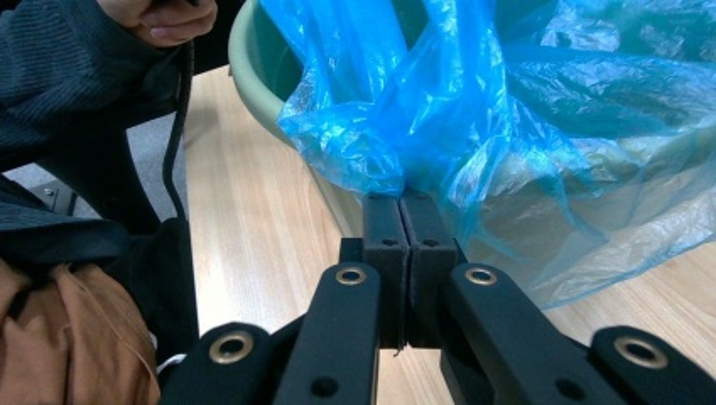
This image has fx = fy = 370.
How far from the camera would you say the tabletop @ (245,235) is? (in metres) about 0.339 m
The surface at (56,206) is it farther from camera than the surface at (225,161)? Write 1 for yes and 0 for no. 1
Estimate the camera's range to the surface at (245,172). (in metres) about 0.392 m
Please report how much more distance separates the camera from the surface at (139,26) than from the surface at (485,46). (in metres) about 0.186 m
Could you estimate how far the surface at (49,329) is from the camera? (in metres) about 0.280 m
